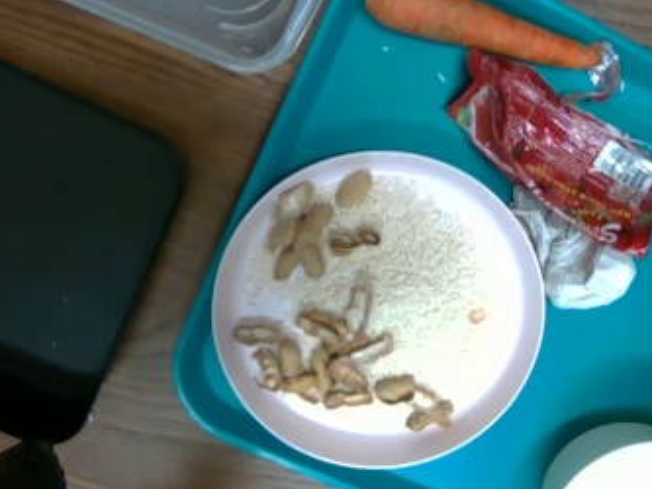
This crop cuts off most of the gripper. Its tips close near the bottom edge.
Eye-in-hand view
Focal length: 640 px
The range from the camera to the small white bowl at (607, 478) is 0.398 meters.
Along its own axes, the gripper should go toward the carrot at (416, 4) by 0.024 meters right and 0.043 meters up.
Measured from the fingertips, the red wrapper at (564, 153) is 0.287 meters away.
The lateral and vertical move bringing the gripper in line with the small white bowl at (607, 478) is 0.151 meters right and 0.231 meters down.
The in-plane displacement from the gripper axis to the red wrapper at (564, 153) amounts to 0.107 meters right and 0.032 meters down.
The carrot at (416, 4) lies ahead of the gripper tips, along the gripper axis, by 0.268 meters.
